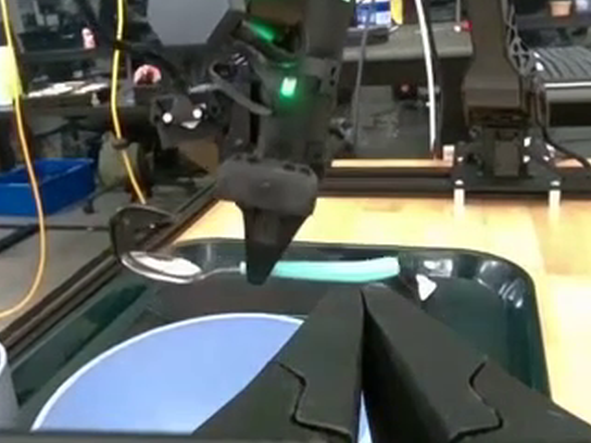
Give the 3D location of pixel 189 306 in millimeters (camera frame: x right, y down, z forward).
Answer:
(-93, 75, 526)

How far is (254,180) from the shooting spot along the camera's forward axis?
0.338m

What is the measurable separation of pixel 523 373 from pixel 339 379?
360 mm

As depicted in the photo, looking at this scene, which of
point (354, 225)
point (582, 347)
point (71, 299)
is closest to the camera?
point (582, 347)

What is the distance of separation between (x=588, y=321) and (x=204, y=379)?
30.6 centimetres

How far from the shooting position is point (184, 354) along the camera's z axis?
0.328 meters

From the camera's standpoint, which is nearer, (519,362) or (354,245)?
(519,362)

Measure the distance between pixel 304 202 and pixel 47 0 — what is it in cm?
384.7

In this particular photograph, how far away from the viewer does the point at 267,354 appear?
0.332 m

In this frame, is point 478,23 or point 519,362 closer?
point 519,362

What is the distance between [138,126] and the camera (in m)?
2.230

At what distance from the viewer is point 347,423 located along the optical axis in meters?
0.061

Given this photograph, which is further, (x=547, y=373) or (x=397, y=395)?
(x=547, y=373)

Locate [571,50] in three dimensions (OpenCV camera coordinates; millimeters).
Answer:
(603, -373, 1306)

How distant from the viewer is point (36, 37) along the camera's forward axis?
3684 millimetres

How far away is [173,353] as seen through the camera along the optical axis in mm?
325

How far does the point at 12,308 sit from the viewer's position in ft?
8.104

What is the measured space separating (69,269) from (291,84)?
269.6cm

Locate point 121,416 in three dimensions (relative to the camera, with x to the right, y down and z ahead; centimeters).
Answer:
(-8.8, 9.8, 30.2)

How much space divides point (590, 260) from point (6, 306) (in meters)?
2.463

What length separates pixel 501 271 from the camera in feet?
1.694

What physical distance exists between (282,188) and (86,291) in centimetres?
27.0

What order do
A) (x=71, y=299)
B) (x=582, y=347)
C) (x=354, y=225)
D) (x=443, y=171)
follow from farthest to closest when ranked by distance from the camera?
(x=443, y=171)
(x=354, y=225)
(x=71, y=299)
(x=582, y=347)
